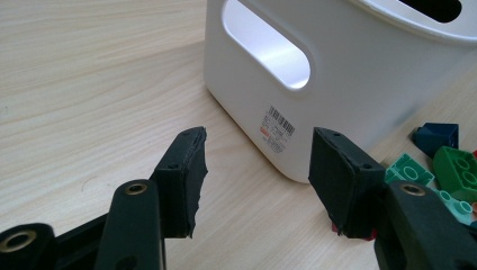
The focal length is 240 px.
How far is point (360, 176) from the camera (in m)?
0.072
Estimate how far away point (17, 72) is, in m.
0.230
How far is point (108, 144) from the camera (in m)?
0.202
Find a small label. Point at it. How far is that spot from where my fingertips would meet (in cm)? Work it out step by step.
Where the fingertips would meet: at (260, 148), depth ~ 11.2 cm
Small label: at (277, 129), depth ~ 17.8 cm
Ahead = object depth - fingertip depth = 17.8 - 11.2 = 6.6 cm
Right of the fingertips ~ 1.8 cm
Down from the fingertips ~ -1.0 cm
Total distance = sqrt(ahead**2 + right**2 + down**2) = sqrt(6.6**2 + 1.8**2 + (-1.0)**2) = 6.9 cm
